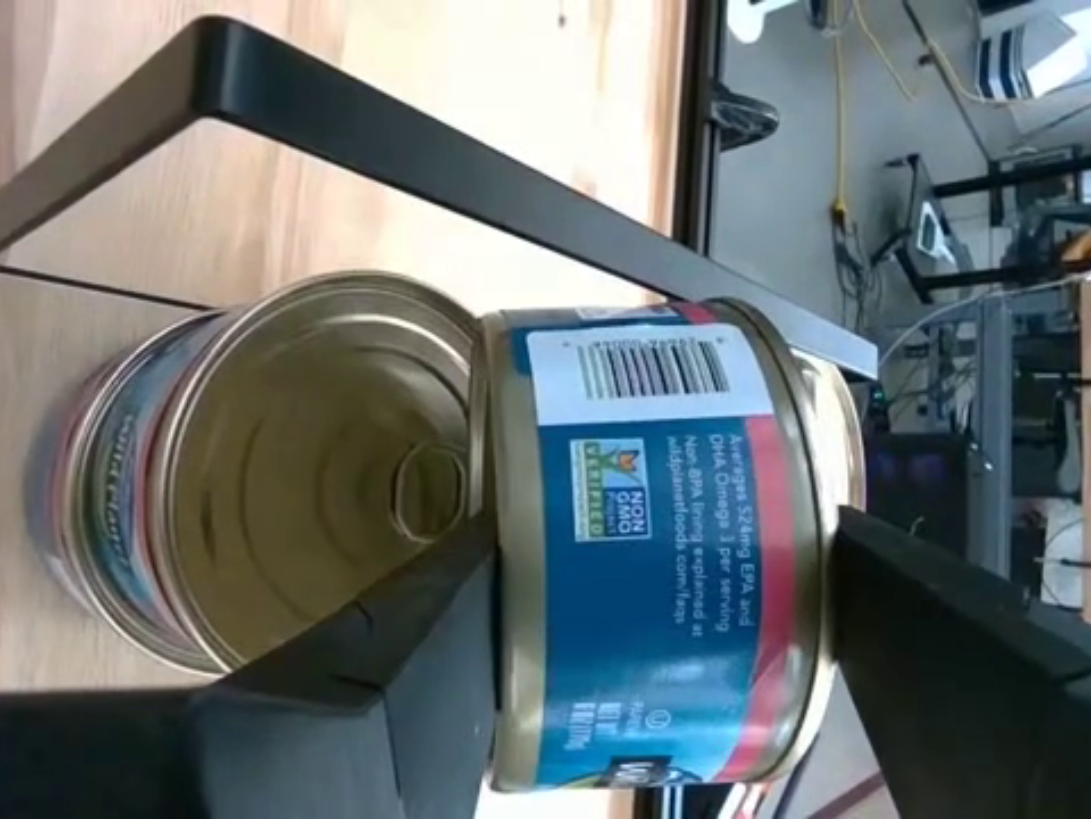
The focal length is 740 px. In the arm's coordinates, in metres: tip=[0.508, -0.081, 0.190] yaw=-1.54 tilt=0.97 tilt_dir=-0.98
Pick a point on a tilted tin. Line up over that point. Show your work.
Tilted tin: pixel (651, 547)
Where the gripper would land: (678, 537)
Error right in the picture ≈ -0.016 m
Error up in the picture ≈ -0.001 m
Picture right, in the arm's axes = (cos(yaw), sin(yaw)) = (cos(-1.54), sin(-1.54)) = (0.031, -1.000)
Picture up, in the arm's axes = (-sin(yaw), cos(yaw)) = (1.000, 0.031)
Move = error right * picture right + error up * picture up = -0.016 * (0.031, -1.000) + (-0.001) * (1.000, 0.031) = (-0.001, 0.016) m
Target = tip + move = (0.508, -0.081) + (-0.001, 0.016) = (0.507, -0.065) m
Distance to move = sqrt((-0.001)^2 + 0.016^2) = 0.016 m
Lined up before moving (within 0.02 m)? 0.016 < 0.02, so yes
